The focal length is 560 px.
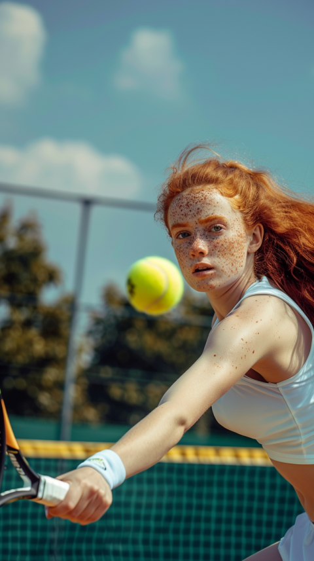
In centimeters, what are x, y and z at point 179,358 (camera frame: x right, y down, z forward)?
(39, 136, 973)

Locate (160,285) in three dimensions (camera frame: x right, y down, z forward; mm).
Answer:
(32, 41, 4945)

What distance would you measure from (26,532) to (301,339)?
4198 mm

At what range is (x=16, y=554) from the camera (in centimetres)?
471

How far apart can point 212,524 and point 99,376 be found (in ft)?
13.3

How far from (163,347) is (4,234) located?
4.64 metres

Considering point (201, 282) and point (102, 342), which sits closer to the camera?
point (201, 282)

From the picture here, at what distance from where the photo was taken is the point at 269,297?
1.54 meters

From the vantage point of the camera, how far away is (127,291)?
5086 millimetres

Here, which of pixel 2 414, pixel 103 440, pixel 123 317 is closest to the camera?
pixel 2 414

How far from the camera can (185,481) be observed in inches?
207

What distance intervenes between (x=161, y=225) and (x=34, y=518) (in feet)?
12.4

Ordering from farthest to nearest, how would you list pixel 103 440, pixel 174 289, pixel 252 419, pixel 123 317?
pixel 123 317 > pixel 103 440 > pixel 174 289 > pixel 252 419

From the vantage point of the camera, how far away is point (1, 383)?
29.5 feet

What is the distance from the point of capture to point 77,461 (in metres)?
5.13

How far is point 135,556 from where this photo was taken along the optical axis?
16.3 ft

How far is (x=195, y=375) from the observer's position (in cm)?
133

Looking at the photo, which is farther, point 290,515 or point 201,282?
point 290,515

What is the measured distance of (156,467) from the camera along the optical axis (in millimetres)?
5312

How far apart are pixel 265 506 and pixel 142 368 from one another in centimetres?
471

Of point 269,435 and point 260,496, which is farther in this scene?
point 260,496

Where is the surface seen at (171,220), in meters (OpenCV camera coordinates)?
(0.05, -0.20, 1.85)

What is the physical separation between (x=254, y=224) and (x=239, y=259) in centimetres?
15
